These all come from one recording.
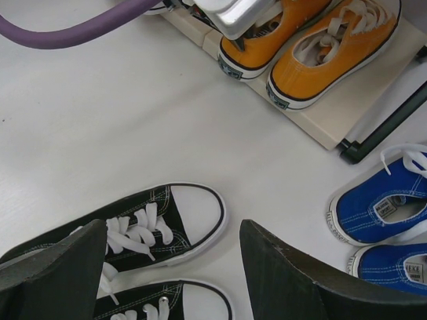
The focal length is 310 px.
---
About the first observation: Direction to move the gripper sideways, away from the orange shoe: left.
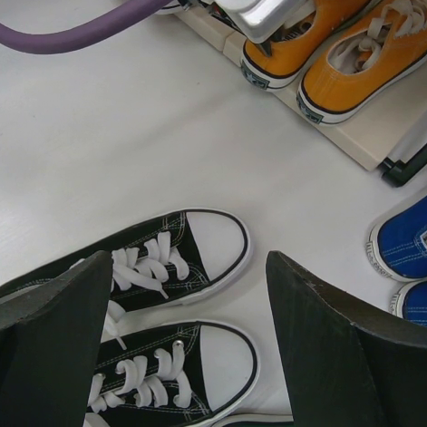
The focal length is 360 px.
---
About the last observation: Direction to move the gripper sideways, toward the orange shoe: right.
